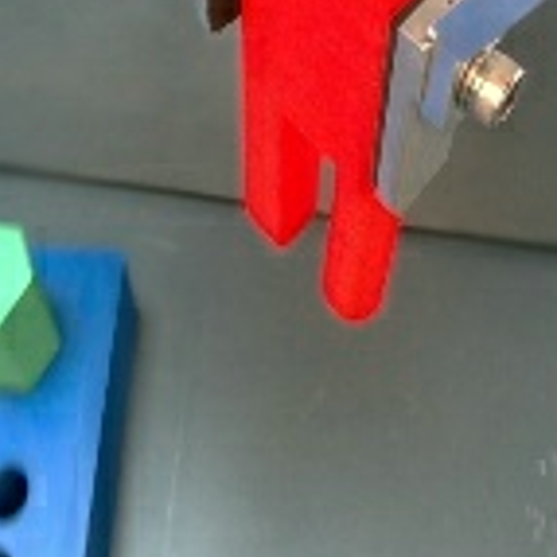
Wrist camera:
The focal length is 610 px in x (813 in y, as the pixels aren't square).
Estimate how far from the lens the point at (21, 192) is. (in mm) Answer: 391 mm
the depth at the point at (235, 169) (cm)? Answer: 38.3 cm
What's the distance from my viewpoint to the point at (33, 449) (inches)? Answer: 11.1 in
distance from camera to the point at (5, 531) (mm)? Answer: 268 mm
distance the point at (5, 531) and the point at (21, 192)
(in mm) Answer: 181 mm
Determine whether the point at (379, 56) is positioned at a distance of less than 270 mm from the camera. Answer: Yes
